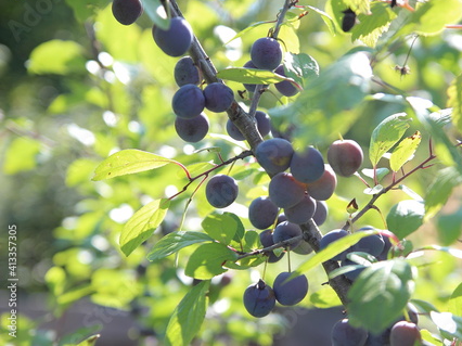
Which is nearest the camera out of the ripe purple plum at <174, 37> and the green leaf at <326, 106>? -> The green leaf
Camera distance of the sunlit leaf at <129, 164>? -> Around 587 mm
Given pixel <408, 209> and pixel <332, 118>, return the one closer to the camera. -> Pixel <332, 118>
I want to know how far pixel <201, 74> is from the camera. -> Around 590 mm
